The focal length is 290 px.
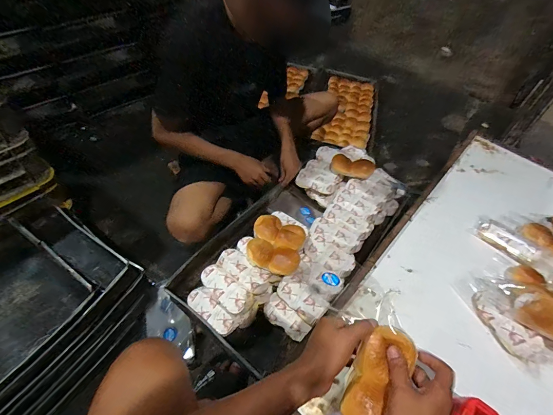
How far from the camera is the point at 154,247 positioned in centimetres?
104.2

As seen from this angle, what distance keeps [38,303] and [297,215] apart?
0.756 m

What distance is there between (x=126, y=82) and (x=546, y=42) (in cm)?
219.8

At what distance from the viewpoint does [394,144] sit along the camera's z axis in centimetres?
161.4

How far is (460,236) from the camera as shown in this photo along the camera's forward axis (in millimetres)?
826

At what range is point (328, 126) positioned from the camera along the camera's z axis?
4.928ft

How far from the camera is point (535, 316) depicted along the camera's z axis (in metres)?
0.601

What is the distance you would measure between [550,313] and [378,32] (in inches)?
86.06

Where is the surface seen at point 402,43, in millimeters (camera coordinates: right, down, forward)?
(929, -1206, 2172)

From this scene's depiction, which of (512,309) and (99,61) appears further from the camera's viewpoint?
(99,61)

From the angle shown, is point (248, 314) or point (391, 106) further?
point (391, 106)

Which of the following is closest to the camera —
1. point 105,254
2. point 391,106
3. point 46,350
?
point 46,350

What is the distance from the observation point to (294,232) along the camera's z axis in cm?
74.5

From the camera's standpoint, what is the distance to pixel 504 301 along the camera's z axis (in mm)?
645

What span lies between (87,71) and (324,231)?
1064 millimetres

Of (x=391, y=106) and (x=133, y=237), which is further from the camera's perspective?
(x=391, y=106)

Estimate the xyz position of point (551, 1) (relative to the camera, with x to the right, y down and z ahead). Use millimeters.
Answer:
(1477, -1108, 1601)

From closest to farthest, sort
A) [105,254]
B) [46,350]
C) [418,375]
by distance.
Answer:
[418,375] → [46,350] → [105,254]

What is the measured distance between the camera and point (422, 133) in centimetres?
172.8

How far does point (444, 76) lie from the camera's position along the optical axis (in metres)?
2.134

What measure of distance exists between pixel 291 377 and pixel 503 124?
2074 mm

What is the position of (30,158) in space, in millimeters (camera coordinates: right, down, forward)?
(-663, -130, 779)

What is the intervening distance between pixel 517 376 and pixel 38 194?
1186mm
